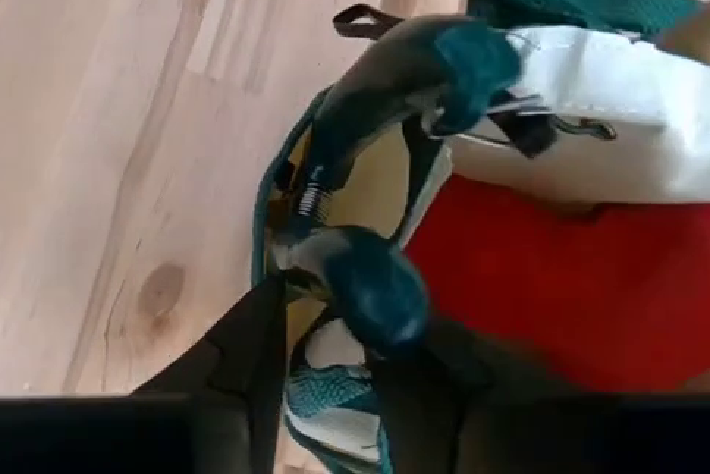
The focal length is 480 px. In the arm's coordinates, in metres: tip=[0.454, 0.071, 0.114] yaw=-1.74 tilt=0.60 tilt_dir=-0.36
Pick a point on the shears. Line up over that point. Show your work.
Shears: pixel (371, 286)
Going straight down, the gripper lands at: (275, 305)
Gap right in the image ≈ 0.000 m
Gap up in the image ≈ -0.001 m
Image right, in the arm's axes = (cos(yaw), sin(yaw)) = (cos(-1.74), sin(-1.74)) = (-0.168, -0.986)
Image up, in the arm's axes = (-sin(yaw), cos(yaw)) = (0.986, -0.168)
Move = gap right × image right + gap up × image up = 0.000 × (-0.168, -0.986) + (-0.001) × (0.986, -0.168) = (-0.001, 0.000) m
Target = tip + move = (0.454, 0.071) + (-0.001, 0.000) = (0.453, 0.071) m
Length of the move = √((-0.001)² + 0.000²) = 0.001 m
Lined up to begin with (within 0.02 m)? 0.001 < 0.02, so yes
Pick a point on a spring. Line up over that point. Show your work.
Spring: pixel (313, 195)
Going straight down, the gripper lands at: (275, 305)
Gap right in the image ≈ -0.005 m (measured in the arm's xy plane; from this camera angle, the point appears right of the landing spot)
Gap up in the image ≈ 0.022 m
Image right, in the arm's axes = (cos(yaw), sin(yaw)) = (cos(-1.74), sin(-1.74)) = (-0.168, -0.986)
Image up, in the arm's axes = (-sin(yaw), cos(yaw)) = (0.986, -0.168)
Move = gap right × image right + gap up × image up = -0.005 × (-0.168, -0.986) + 0.022 × (0.986, -0.168) = (0.023, 0.001) m
Target = tip + move = (0.454, 0.071) + (0.023, 0.001) = (0.477, 0.072) m
Length of the move = √(0.023² + 0.001²) = 0.023 m
Lined up to begin with (within 0.02 m)? 0.023 ≥ 0.02, so no
